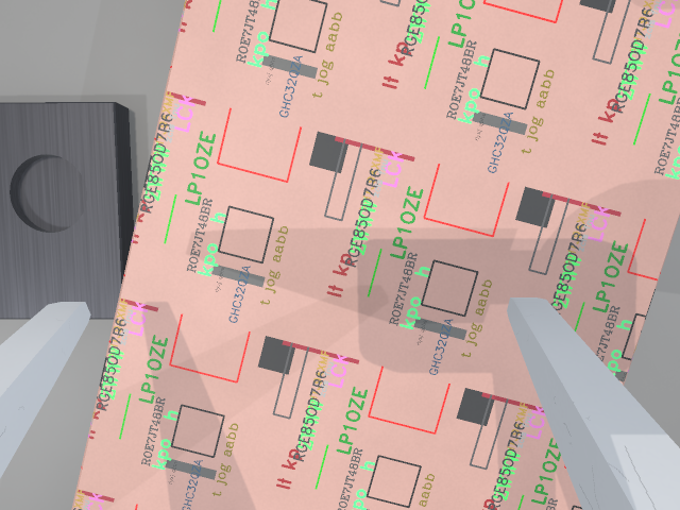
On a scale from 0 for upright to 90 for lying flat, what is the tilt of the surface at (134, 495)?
90 deg
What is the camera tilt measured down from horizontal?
85 deg
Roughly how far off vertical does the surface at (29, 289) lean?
90 deg
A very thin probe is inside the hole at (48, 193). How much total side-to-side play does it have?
2.7 cm
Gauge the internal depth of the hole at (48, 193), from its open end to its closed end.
0.4 cm
